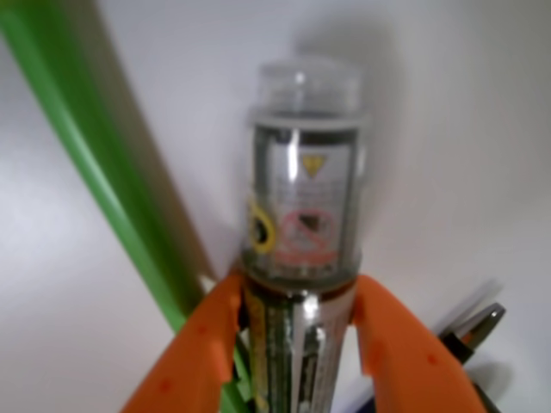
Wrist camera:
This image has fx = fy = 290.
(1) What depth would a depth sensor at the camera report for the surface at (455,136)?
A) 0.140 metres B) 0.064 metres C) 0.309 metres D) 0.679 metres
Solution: B
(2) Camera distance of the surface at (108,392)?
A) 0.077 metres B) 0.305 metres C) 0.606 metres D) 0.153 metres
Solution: A
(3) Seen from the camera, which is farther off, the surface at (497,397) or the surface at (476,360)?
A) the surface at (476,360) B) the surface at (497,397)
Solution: B
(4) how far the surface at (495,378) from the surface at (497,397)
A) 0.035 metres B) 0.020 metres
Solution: B
